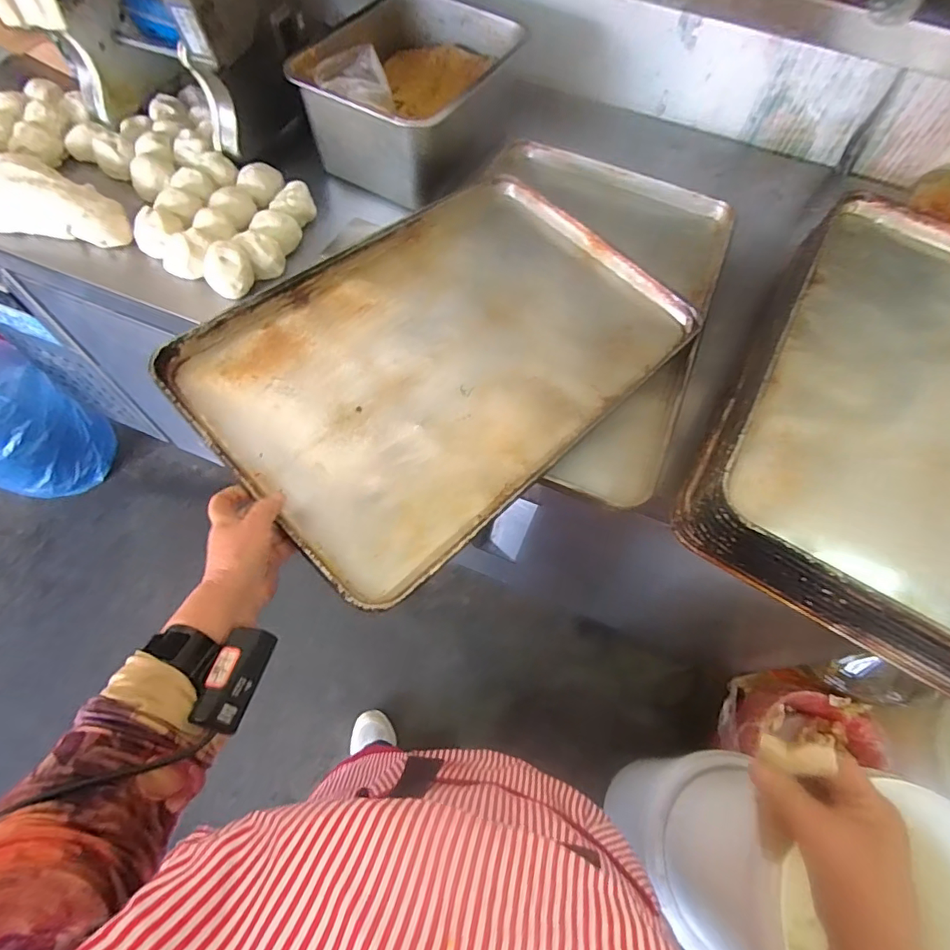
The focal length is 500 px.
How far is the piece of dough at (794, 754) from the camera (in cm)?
34.3
